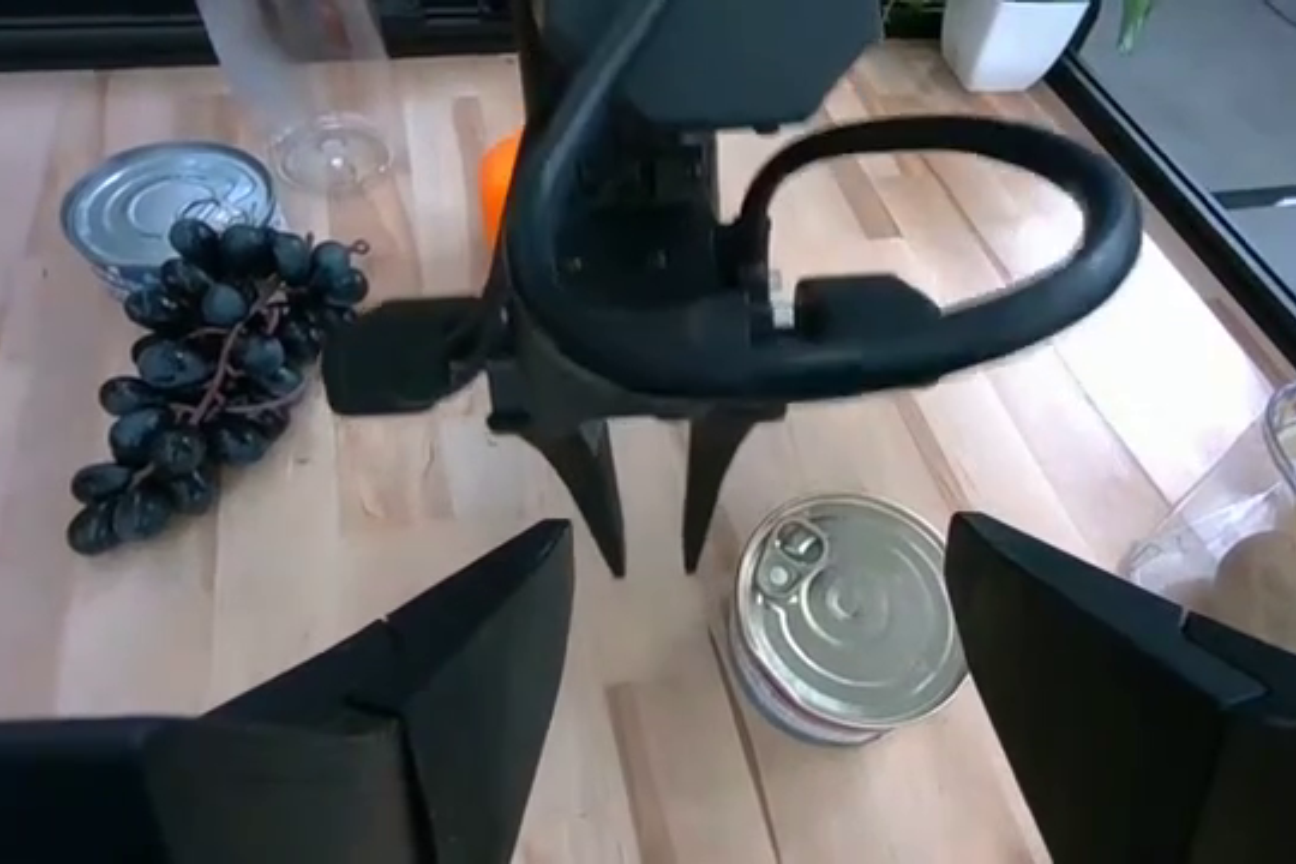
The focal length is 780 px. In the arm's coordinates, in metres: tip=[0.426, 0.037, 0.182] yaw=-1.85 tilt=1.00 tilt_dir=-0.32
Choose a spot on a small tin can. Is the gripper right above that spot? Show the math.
Small tin can: at (843, 637)
Going straight down, the gripper lands at: (696, 817)
Gap right in the picture ≈ 0.048 m
Gap up in the picture ≈ 0.051 m
Picture right, in the arm's axes = (cos(yaw), sin(yaw)) = (cos(-1.85), sin(-1.85)) = (-0.276, -0.961)
Picture up, in the arm's axes = (-sin(yaw), cos(yaw)) = (0.961, -0.276)
Move = gap right * picture right + gap up * picture up = 0.048 * (-0.276, -0.961) + 0.051 * (0.961, -0.276) = (0.036, -0.060) m
Target = tip + move = (0.426, 0.037) + (0.036, -0.060) = (0.462, -0.023) m
Distance to move = sqrt(0.036^2 + (-0.060)^2) = 0.070 m
Lined up (within 0.02 m)? 0.070 >= 0.02, so no
